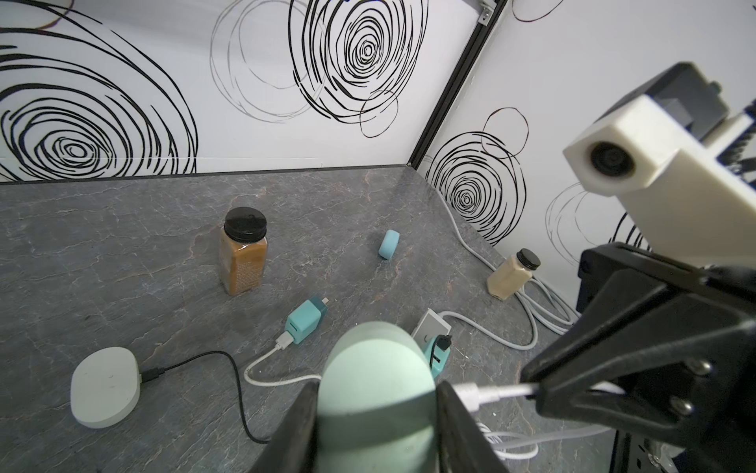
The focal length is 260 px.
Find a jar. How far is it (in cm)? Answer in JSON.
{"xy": [245, 227], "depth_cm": 28.8}
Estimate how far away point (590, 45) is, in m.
0.543
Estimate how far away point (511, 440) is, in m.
0.354
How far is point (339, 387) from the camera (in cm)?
8.1
